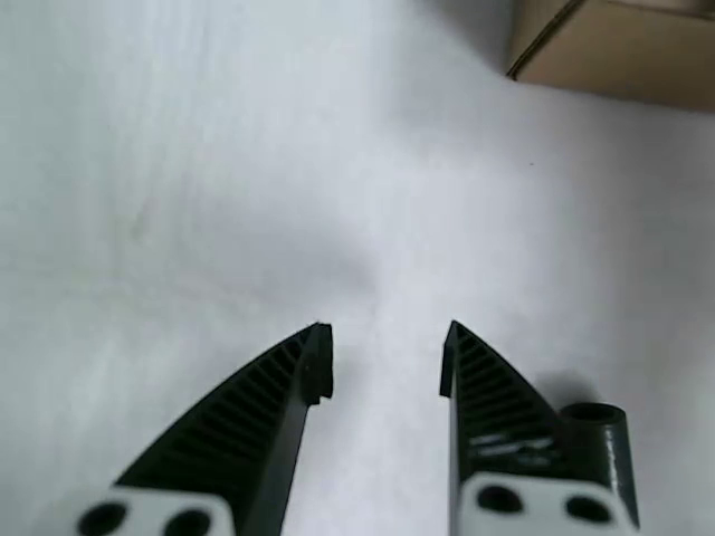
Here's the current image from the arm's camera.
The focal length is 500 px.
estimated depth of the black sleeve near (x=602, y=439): 14.0 cm
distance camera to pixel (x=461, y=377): 10.8 cm
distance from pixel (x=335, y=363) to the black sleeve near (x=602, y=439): 7.8 cm
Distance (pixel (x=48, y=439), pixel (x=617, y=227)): 18.6 cm
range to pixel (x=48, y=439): 15.4 cm
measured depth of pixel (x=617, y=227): 15.6 cm
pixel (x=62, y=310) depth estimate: 15.4 cm
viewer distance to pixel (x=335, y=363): 15.5 cm
